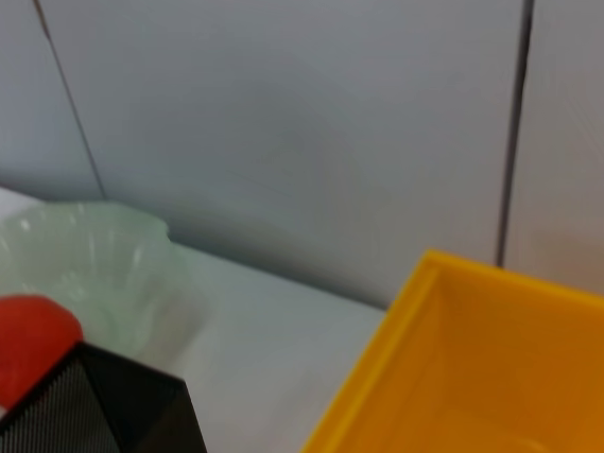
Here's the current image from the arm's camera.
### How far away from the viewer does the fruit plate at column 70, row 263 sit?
54.1 centimetres

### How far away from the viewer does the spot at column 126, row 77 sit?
52.2 centimetres

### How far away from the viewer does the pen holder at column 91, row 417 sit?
35.5 centimetres

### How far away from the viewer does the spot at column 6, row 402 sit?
40.9 centimetres

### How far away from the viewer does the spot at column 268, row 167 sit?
50.1 centimetres

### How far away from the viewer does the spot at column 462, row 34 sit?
36.8 centimetres

